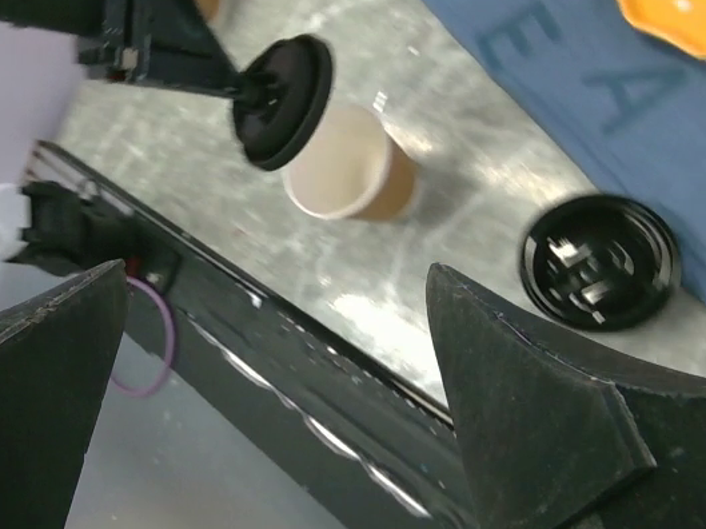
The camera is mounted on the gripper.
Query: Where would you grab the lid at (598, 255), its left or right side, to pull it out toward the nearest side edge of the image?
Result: Right
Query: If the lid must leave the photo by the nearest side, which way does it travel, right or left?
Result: Right
